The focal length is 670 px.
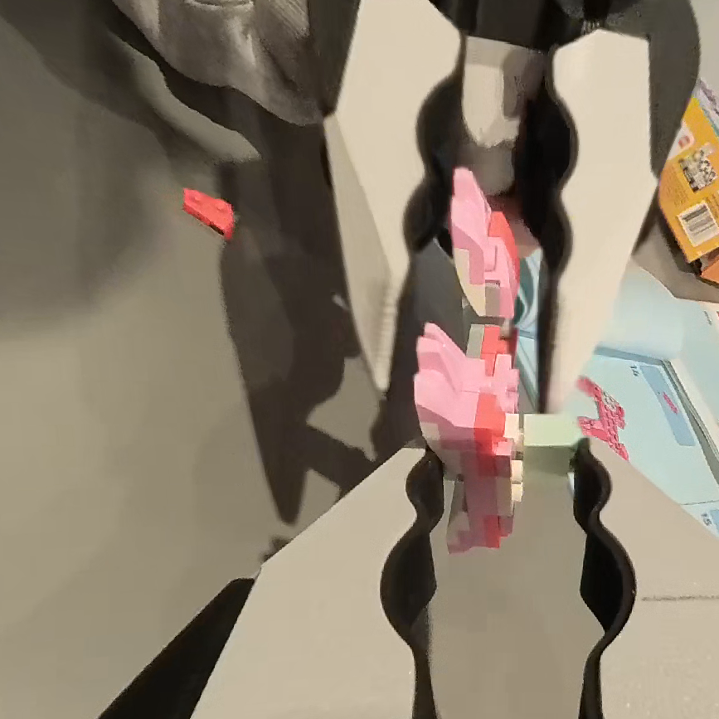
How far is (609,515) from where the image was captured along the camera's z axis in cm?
9.8

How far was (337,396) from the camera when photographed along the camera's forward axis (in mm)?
251

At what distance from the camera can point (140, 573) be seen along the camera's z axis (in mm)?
181

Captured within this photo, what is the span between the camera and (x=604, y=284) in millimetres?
151

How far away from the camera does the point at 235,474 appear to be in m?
0.212

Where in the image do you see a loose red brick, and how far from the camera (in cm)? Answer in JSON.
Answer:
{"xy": [208, 212], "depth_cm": 27.5}

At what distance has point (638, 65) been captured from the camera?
0.174m

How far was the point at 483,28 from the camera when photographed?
19.9 centimetres

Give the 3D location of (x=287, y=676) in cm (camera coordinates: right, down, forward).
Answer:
(-0.9, 3.8, 7.7)

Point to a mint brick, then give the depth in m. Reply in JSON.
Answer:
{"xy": [547, 433], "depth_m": 0.130}

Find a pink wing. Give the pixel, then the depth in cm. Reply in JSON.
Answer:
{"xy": [457, 400], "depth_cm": 11.9}

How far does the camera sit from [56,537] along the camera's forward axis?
18.0cm
